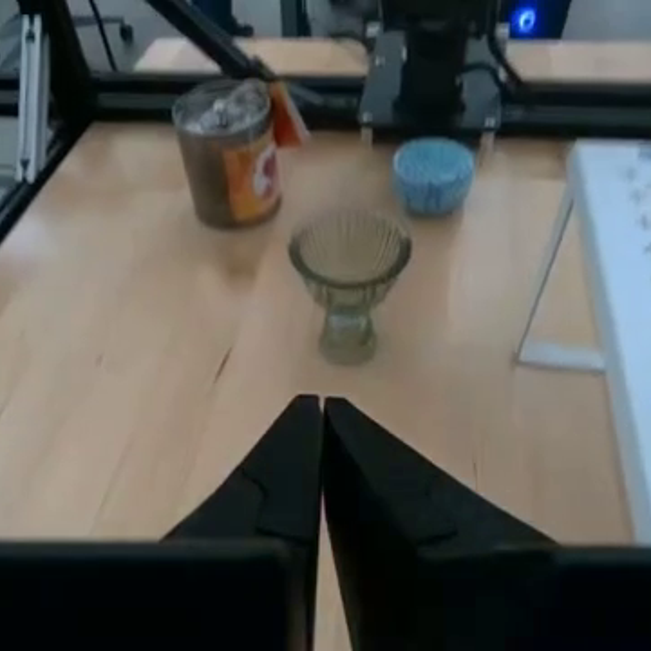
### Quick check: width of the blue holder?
Just about 6.0 centimeters.

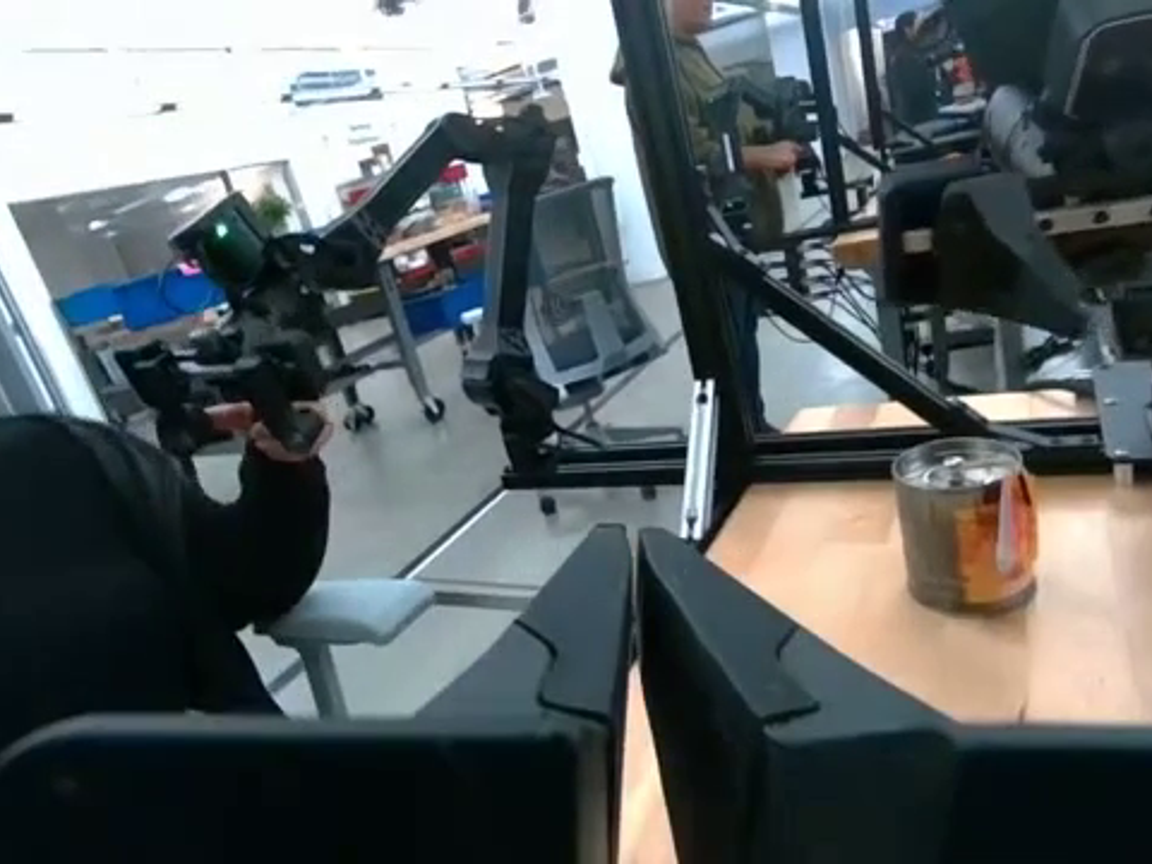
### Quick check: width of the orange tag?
Just about 4.4 centimeters.

